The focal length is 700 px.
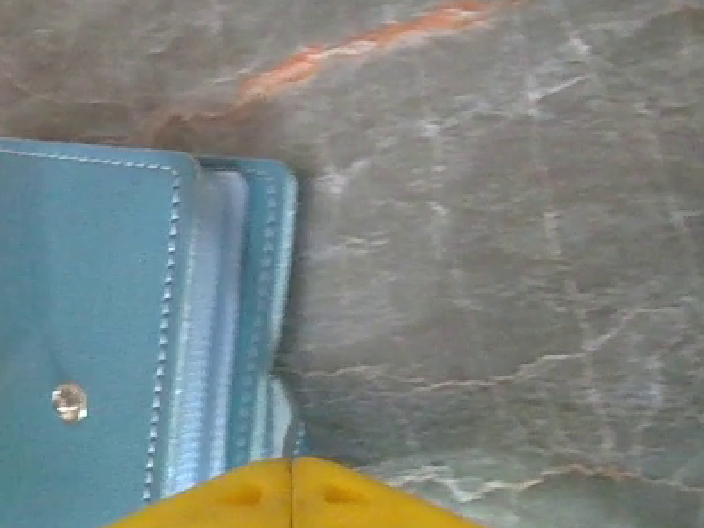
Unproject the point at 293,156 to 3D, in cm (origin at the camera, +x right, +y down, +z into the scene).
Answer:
(-1.2, -2.2, 14.1)

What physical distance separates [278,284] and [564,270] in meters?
0.052

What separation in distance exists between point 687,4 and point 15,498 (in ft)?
0.515

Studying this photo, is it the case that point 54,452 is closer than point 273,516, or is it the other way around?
point 273,516

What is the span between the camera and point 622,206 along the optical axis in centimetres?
11.8

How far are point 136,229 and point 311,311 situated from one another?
3.8 cm

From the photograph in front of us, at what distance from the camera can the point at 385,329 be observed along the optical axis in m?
0.134

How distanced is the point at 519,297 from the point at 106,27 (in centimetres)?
11.4

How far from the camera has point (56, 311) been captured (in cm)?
13.6

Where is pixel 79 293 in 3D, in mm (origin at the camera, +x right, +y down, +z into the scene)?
(-54, 6, 134)

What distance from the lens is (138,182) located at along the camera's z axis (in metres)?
0.126

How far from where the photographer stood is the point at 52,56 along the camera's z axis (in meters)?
0.167

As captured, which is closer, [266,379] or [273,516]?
[273,516]

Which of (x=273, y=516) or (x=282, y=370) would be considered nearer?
(x=273, y=516)

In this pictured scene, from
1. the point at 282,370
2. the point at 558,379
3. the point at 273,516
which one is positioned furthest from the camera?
the point at 282,370

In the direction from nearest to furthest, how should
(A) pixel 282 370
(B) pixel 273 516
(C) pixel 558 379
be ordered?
(B) pixel 273 516 → (C) pixel 558 379 → (A) pixel 282 370

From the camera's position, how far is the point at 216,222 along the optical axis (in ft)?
0.417

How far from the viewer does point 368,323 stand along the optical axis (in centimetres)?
13.5

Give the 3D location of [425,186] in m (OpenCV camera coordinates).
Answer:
(0.013, -0.014, 0.131)

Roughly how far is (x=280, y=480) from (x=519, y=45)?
0.277 ft

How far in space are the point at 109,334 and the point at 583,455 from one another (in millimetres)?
87

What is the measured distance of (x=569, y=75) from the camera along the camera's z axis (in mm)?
120

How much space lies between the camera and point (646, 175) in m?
0.116
